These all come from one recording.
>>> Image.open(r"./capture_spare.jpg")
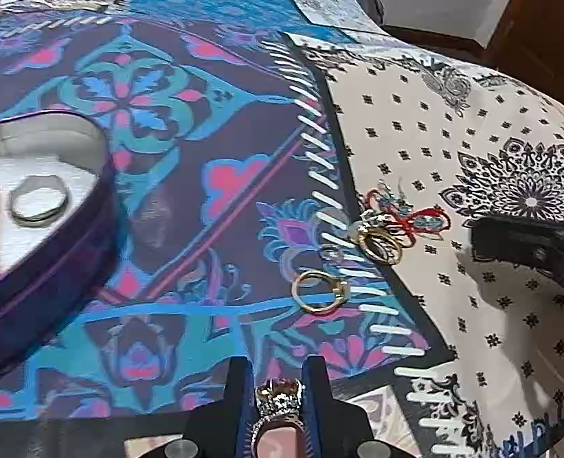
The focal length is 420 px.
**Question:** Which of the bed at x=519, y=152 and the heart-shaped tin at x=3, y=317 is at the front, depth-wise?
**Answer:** The heart-shaped tin is the nearer one.

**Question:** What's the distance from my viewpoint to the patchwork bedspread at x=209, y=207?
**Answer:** It's roughly 168 mm from the lens.

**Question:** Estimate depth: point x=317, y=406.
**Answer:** Approximately 91 mm.

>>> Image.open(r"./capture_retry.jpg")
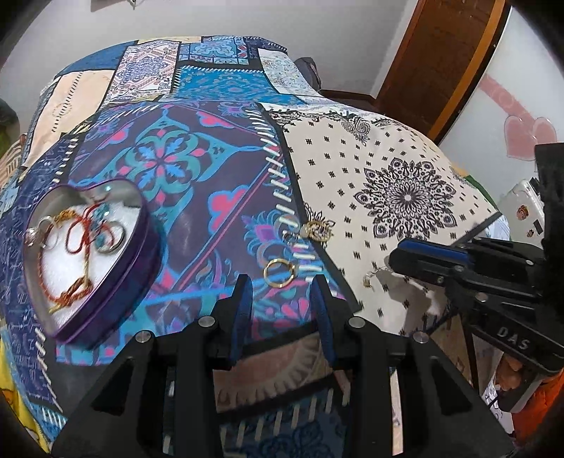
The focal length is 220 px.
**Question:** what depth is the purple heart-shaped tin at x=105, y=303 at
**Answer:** Approximately 72 mm.

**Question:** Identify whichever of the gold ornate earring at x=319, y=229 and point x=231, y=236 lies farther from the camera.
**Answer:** The gold ornate earring at x=319, y=229, by depth.

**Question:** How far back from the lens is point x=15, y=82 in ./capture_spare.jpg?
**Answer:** Roughly 171 mm from the viewpoint.

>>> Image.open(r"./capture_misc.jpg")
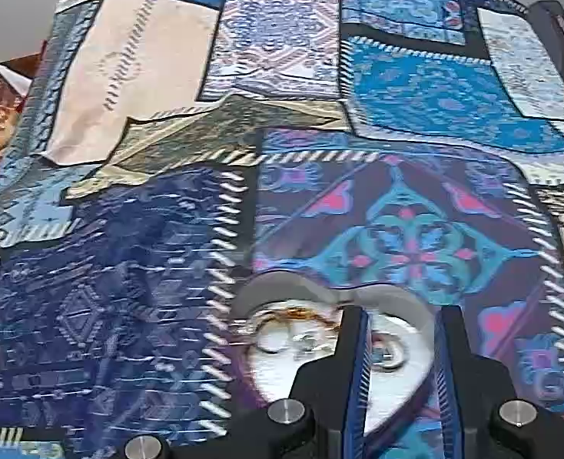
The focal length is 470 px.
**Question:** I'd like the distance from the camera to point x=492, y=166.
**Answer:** Its depth is about 334 mm.

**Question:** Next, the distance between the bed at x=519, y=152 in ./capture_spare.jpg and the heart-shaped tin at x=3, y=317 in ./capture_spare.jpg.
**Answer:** Around 275 mm, point to point.

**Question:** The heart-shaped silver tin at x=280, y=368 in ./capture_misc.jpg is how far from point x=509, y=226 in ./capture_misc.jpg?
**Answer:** Close to 176 mm.

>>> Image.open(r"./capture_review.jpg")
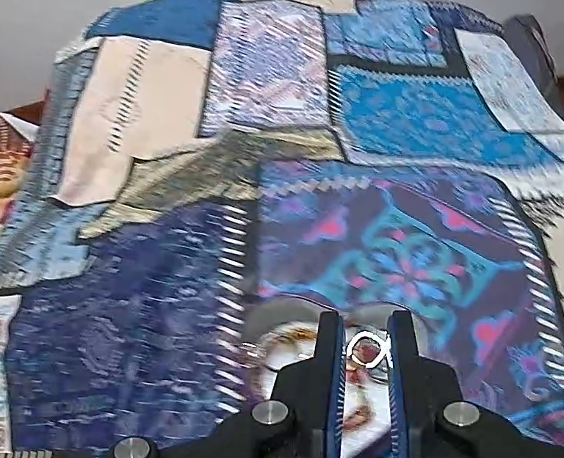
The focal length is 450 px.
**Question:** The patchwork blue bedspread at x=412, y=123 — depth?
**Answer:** Somewhere near 548 mm.

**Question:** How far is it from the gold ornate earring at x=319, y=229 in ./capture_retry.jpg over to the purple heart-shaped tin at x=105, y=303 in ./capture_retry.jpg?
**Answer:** Straight line: 149 mm.

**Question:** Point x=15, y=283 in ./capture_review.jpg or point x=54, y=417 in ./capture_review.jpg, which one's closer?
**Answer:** Looks like point x=54, y=417 in ./capture_review.jpg.

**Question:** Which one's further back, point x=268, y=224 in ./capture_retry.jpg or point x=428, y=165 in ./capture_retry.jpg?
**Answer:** Point x=428, y=165 in ./capture_retry.jpg is more distant.

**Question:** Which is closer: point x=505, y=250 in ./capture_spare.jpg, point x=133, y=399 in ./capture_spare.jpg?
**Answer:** Closer: point x=133, y=399 in ./capture_spare.jpg

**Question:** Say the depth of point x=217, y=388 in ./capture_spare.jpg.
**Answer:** It's 122 mm away.

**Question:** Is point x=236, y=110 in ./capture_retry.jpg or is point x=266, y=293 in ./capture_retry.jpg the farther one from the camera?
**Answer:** Point x=236, y=110 in ./capture_retry.jpg is more distant.

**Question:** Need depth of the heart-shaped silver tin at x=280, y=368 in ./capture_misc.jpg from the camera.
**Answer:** Roughly 213 mm.

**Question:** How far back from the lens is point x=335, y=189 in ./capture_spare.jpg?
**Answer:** About 196 mm from the camera.

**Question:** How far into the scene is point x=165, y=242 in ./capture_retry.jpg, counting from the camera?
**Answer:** Maybe 123 mm.

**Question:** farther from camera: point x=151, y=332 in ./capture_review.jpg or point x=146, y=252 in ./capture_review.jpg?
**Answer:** The more distant is point x=146, y=252 in ./capture_review.jpg.

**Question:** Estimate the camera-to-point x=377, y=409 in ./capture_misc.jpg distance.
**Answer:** Point x=377, y=409 in ./capture_misc.jpg sits about 191 mm away.

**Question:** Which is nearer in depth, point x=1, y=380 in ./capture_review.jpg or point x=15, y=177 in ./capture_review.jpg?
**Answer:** The nearer one is point x=1, y=380 in ./capture_review.jpg.

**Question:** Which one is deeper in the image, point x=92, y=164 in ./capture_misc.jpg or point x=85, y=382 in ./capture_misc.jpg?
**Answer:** Point x=92, y=164 in ./capture_misc.jpg is deeper.

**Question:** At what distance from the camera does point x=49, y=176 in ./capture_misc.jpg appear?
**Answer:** 397 mm, roughly.

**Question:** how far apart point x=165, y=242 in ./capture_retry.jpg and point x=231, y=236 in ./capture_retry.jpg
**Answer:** 44 mm

